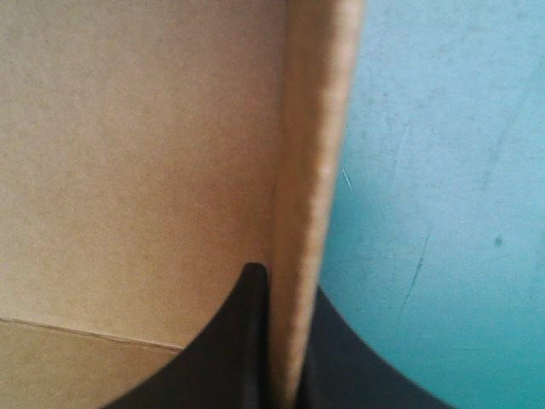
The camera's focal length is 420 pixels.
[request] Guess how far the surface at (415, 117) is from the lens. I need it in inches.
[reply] Approx. 7.9 inches.
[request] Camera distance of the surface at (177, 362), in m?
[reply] Approx. 0.073 meters.
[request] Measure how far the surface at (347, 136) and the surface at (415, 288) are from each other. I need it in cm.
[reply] Approx. 8.2 centimeters.
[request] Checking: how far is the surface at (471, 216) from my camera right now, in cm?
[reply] Approx. 20.2 centimeters.
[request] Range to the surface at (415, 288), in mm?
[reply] Approx. 208 millimeters.
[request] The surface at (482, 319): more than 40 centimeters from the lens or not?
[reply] No.
